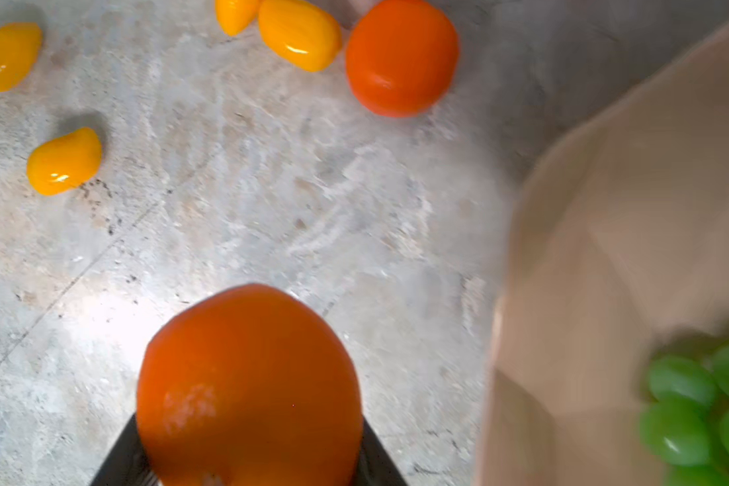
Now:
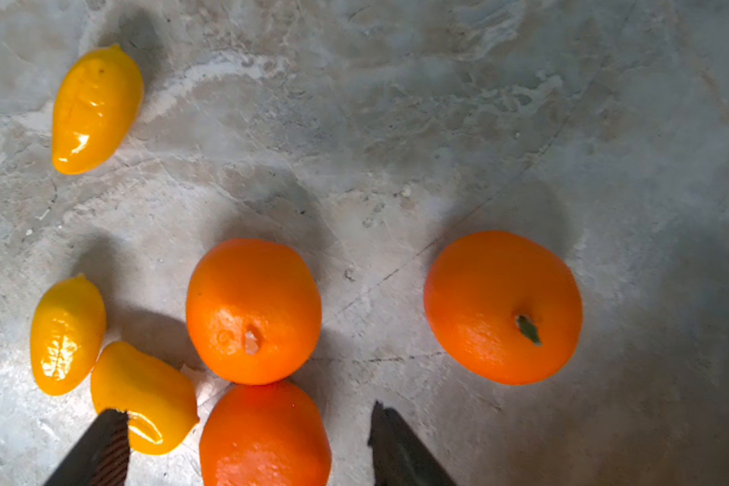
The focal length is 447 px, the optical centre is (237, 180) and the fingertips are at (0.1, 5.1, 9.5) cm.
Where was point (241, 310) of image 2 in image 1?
out of view
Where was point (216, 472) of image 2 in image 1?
[360, 62]
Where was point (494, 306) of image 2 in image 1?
out of view
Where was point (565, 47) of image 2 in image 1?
out of view
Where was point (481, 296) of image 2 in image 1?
out of view
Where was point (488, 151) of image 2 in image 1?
out of view
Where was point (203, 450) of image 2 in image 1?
[348, 56]
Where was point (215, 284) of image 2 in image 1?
out of view
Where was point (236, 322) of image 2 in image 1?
out of view
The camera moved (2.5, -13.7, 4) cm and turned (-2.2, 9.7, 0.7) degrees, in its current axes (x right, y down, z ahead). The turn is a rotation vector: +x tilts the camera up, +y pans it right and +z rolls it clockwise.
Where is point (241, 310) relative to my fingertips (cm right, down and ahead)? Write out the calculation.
Match in image 1: out of view, so can't triangulate
Depth ~ 12.9 cm
Right of the camera ~ 0.1 cm
Down from the camera ~ 3.5 cm
Offset = (right, down, depth) - fingertips = (0.1, 3.5, 12.9) - (0.1, 5.1, 9.5) = (0.0, -1.6, 3.4) cm
Would the fingertips close on that exact spot? no
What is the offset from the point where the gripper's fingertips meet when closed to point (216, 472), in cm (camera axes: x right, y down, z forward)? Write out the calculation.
Match in image 1: (360, 62)
Lens distortion: small
With the camera's turn undone = (360, 62) rotated by (2.2, -9.7, -0.7) degrees = (281, 46)
Parallax in y = 46 - 472 = -426 px
Pixels from centre = 46 - 180 = -134 px
Depth = (focal length * move down - pixels from centre * move ahead) / parallax = (447 * (-13.7) - (-134) * 4) / (-426) = (-6123.9 - (-536)) / (-426) = -5587.9 / (-426) = 13.1 cm
Right of the camera ~ -0.6 cm
Down from the camera ~ 8.0 cm
Offset = (right, down, depth) - fingertips = (-0.6, 8.0, 13.1) - (0.1, 5.1, 9.5) = (-0.7, 2.9, 3.6) cm
Would the fingertips close on that exact spot? no
